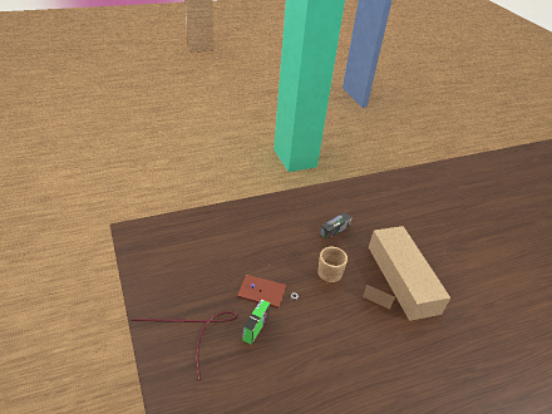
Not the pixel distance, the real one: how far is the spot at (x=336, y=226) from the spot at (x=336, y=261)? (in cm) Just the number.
12
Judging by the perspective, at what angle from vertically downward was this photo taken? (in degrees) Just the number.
49
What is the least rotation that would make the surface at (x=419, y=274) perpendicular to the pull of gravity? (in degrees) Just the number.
0
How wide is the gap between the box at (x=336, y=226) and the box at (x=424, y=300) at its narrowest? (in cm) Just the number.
9
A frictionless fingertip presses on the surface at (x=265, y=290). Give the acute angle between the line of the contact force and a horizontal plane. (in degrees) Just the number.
90
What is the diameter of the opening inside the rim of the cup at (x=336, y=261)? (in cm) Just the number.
6
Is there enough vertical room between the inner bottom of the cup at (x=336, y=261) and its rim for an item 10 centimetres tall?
no
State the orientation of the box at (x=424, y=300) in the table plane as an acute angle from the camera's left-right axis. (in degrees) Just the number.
75
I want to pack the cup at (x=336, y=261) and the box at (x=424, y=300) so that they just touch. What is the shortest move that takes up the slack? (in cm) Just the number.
10
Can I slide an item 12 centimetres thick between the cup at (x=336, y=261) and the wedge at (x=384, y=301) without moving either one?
no
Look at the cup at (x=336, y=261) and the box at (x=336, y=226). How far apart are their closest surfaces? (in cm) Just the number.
8
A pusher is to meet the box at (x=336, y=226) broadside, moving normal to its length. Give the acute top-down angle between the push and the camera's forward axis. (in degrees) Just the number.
41
